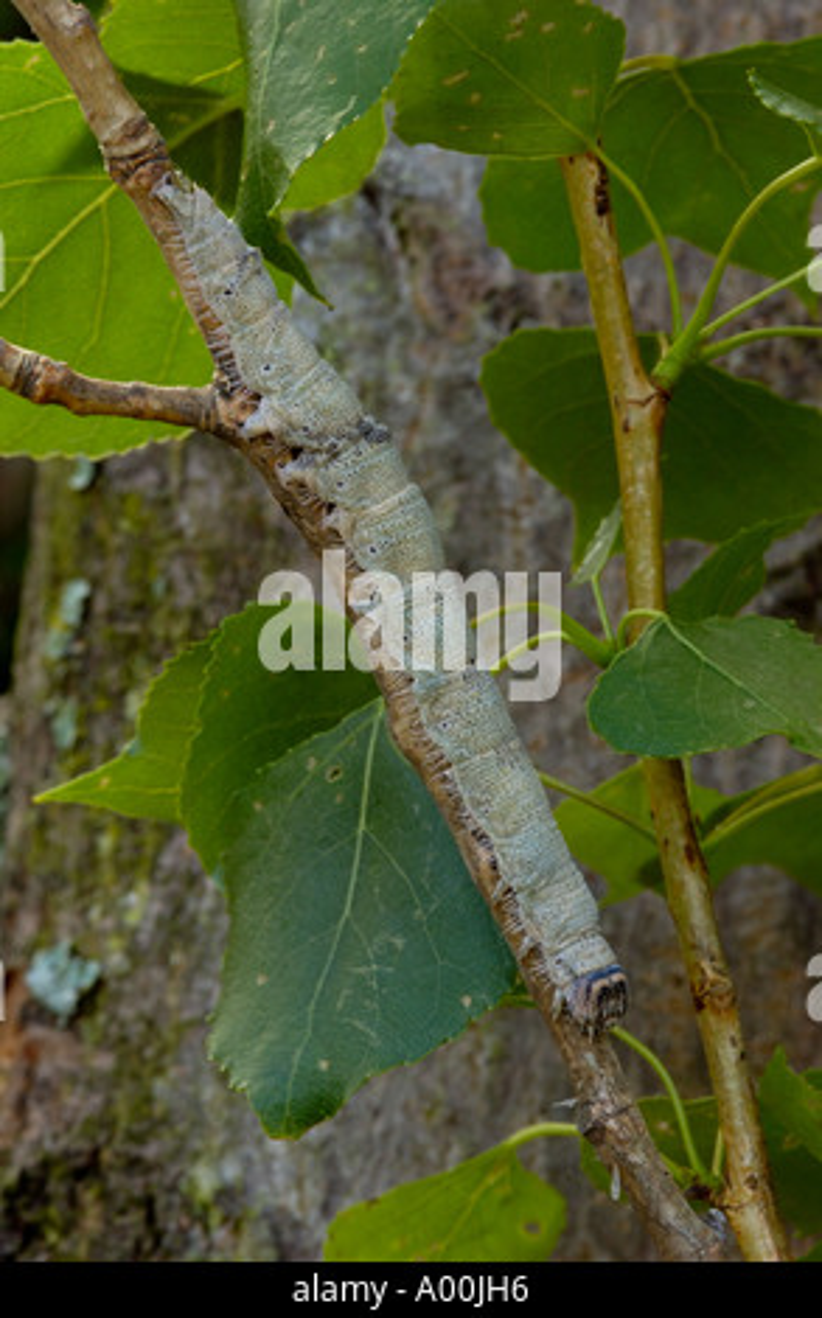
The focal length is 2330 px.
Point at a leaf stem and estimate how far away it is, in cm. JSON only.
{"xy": [657, 236], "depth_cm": 19.8}
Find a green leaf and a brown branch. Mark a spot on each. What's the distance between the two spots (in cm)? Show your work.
Green leaf: at (346, 929), depth ≈ 18.2 cm
Brown branch: at (666, 778), depth ≈ 18.5 cm
Gap across the image ≈ 2.8 cm
Depth gap = 18.5 - 18.2 = 0.3 cm
Straight-line distance = sqrt(gap across the image^2 + depth gap^2) = sqrt(2.8^2 + 0.3^2) = 2.8 cm
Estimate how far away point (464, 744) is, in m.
0.17
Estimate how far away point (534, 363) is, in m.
0.22
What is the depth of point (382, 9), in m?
0.17
